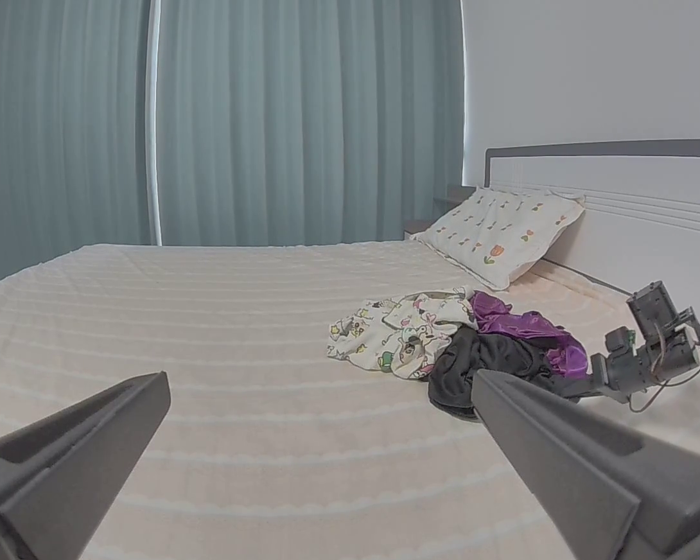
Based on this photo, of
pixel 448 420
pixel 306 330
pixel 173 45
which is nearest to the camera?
pixel 448 420

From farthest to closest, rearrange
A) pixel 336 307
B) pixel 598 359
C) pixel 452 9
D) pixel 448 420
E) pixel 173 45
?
pixel 452 9 > pixel 173 45 > pixel 336 307 > pixel 448 420 > pixel 598 359

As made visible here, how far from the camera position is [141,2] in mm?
1238

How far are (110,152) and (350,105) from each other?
55.35 inches

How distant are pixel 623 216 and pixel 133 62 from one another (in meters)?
2.320

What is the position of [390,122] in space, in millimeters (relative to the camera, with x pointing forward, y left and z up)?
(1715, -236, 865)

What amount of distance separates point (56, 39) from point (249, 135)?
1.442 metres

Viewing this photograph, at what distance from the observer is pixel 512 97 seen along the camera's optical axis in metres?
1.279

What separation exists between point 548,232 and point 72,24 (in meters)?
2.651

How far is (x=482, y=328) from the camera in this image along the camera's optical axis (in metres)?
0.646

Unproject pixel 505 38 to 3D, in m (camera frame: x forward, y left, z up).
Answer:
(1.222, -0.756, 1.075)

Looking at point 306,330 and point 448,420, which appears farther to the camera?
point 306,330

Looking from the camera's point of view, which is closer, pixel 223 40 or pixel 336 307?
pixel 336 307

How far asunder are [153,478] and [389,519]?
281 mm

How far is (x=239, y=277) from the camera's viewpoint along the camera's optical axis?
1.086 m

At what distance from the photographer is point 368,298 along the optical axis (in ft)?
3.078

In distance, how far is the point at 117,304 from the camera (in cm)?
80.1

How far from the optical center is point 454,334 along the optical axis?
0.602 metres

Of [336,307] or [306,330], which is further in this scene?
[336,307]

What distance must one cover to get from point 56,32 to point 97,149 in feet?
2.774

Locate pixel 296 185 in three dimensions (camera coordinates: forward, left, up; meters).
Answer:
(1.748, 0.291, 0.512)

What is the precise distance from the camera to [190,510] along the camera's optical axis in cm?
32.2

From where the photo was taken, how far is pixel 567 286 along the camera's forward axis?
97.4 centimetres
